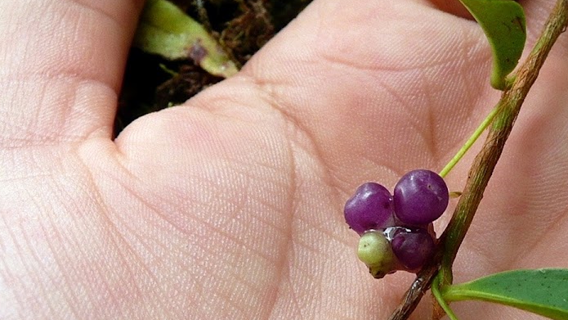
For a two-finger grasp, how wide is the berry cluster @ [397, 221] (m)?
0.016 metres
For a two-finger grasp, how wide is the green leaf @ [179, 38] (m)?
0.008 metres
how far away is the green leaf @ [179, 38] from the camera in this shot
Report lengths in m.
0.175 metres
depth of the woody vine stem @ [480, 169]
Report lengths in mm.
145 millimetres
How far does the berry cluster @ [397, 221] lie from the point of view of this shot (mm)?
137 millimetres
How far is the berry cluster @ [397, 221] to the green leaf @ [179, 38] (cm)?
6.3 centimetres
